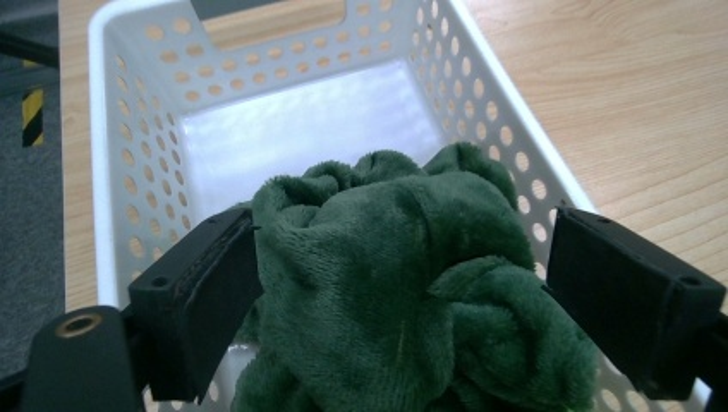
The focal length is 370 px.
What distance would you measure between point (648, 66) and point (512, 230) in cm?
21.3

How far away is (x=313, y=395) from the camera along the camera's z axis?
10.6 centimetres

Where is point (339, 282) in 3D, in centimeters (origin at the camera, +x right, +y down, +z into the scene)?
(-0.7, 2.2, 10.8)

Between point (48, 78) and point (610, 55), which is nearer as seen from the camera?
point (610, 55)

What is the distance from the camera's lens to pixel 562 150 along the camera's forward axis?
0.232 metres

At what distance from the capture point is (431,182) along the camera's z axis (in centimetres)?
13.8

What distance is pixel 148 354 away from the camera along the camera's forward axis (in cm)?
6.3

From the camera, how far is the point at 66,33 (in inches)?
10.78

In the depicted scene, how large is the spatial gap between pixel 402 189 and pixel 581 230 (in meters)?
0.063

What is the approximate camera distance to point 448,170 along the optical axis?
181 millimetres

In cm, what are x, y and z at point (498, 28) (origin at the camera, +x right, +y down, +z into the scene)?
(9.9, -13.2, 27.4)

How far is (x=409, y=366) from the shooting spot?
0.350 ft

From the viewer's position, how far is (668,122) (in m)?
0.240

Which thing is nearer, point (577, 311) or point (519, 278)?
point (577, 311)

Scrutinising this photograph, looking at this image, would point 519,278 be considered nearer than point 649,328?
No

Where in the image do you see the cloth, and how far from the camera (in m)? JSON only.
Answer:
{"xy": [412, 301], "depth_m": 0.115}

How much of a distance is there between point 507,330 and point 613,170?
5.96 inches

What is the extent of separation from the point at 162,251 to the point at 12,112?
47.31 inches
